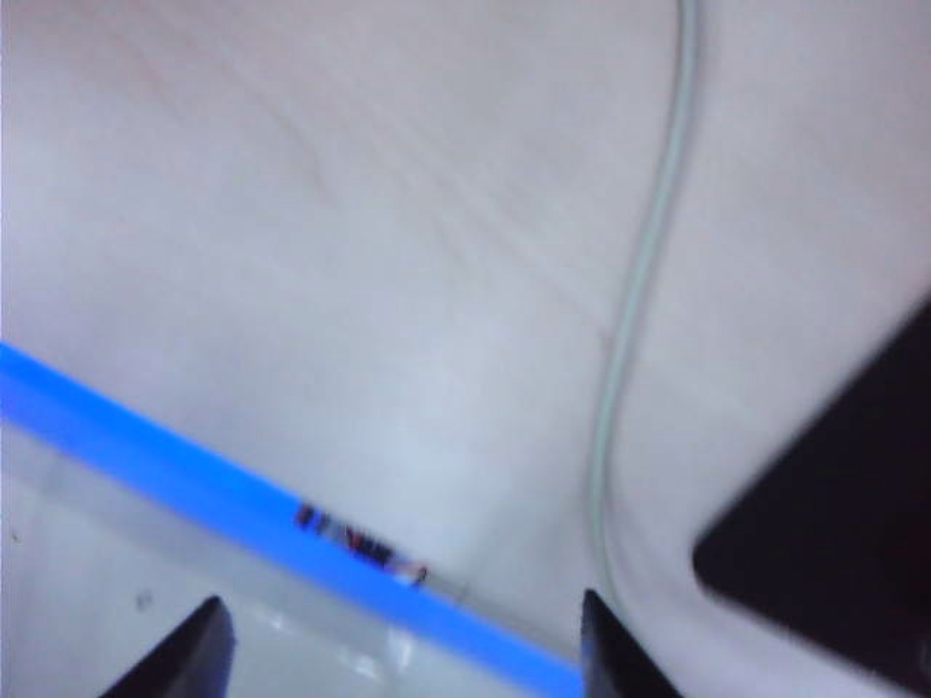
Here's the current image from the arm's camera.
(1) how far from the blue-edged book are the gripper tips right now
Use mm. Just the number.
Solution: 148
